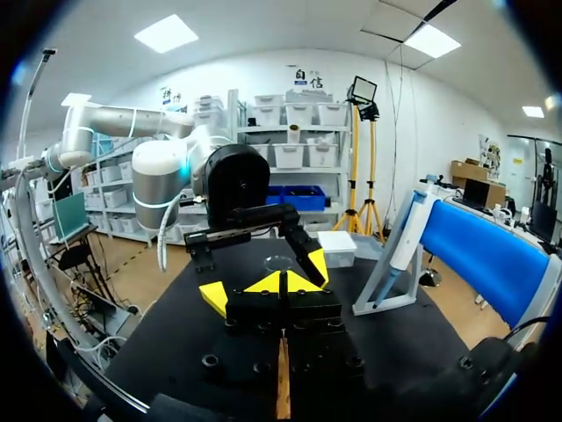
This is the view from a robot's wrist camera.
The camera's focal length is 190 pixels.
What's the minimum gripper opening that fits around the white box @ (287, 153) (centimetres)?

24

